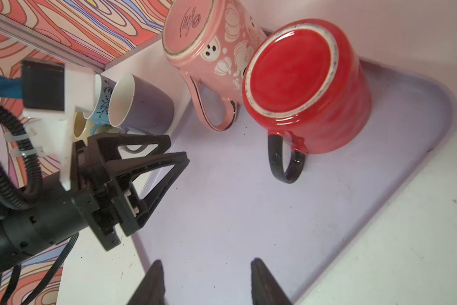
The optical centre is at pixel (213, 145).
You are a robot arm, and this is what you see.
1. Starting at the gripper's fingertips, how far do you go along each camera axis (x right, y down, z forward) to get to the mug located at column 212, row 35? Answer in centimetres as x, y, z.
(0.9, -14.4, 9.2)
